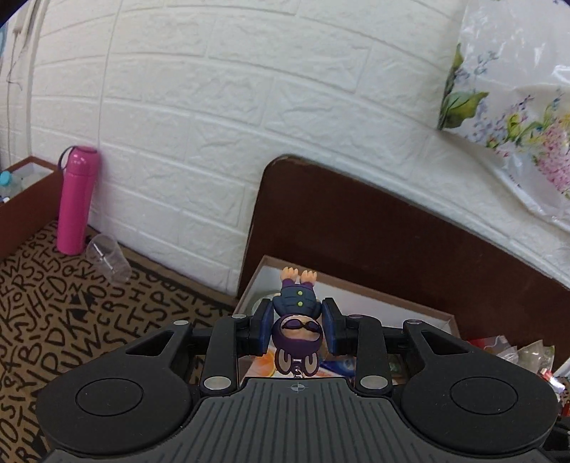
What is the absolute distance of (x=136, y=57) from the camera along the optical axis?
0.270 meters

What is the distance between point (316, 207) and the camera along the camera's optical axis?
33.3 cm

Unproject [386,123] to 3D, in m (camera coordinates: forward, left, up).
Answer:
(0.279, -0.106, 0.140)

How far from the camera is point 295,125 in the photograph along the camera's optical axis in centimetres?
30.0

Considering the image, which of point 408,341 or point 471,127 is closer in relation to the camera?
point 408,341

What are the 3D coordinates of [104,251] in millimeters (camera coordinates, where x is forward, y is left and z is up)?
(355, 315, -16)

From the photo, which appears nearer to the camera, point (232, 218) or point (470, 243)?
point (470, 243)

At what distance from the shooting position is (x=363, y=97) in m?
0.268

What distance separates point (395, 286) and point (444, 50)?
0.326m

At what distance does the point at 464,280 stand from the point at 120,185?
0.582 m

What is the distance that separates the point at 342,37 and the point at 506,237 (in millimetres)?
359

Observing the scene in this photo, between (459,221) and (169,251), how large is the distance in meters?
0.471

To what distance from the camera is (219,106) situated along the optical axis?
0.300m

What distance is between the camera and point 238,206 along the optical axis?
14.58 inches

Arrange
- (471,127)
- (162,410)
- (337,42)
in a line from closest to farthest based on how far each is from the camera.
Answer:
(162,410) → (471,127) → (337,42)

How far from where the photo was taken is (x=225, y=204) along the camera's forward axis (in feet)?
1.222

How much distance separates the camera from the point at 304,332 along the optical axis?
0.130 meters

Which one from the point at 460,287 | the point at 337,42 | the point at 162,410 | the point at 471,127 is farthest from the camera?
the point at 460,287

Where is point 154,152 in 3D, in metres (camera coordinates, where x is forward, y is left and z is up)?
(0.347, 0.214, 0.135)

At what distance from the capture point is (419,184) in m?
0.308

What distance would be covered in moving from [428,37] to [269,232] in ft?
1.084

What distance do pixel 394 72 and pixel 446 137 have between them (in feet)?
0.331
